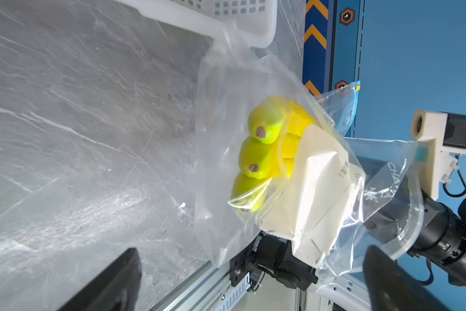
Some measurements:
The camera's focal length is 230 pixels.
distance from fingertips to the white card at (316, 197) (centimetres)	8.7
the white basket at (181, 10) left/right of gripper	left
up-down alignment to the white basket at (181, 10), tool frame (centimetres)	up 8.5
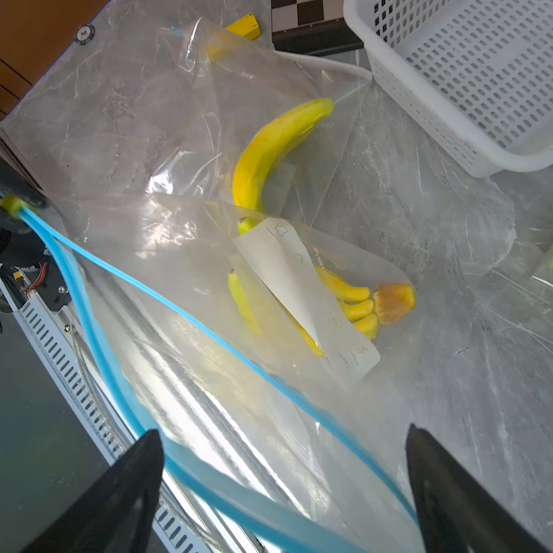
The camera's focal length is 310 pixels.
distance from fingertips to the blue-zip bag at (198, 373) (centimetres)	33.0
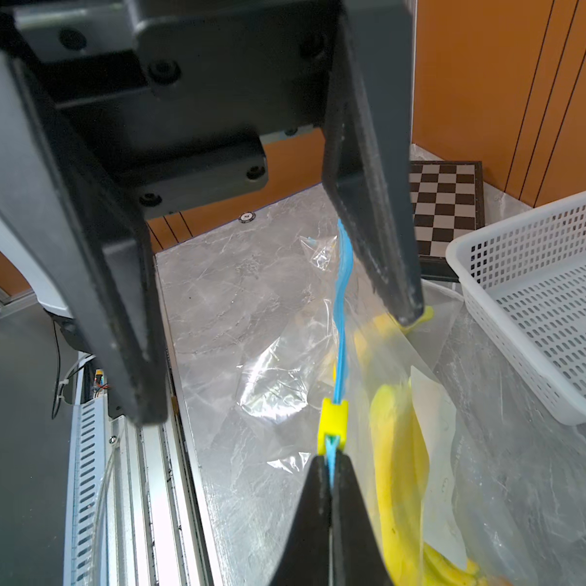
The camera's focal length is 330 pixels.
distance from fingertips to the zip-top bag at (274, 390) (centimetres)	39.1
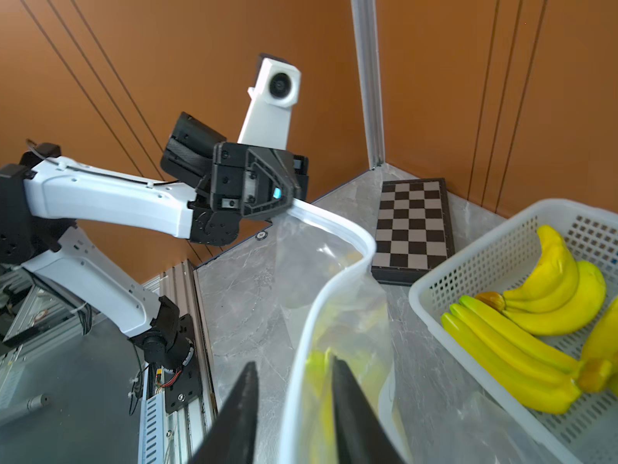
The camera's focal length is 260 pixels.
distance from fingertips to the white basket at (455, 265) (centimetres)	42.9
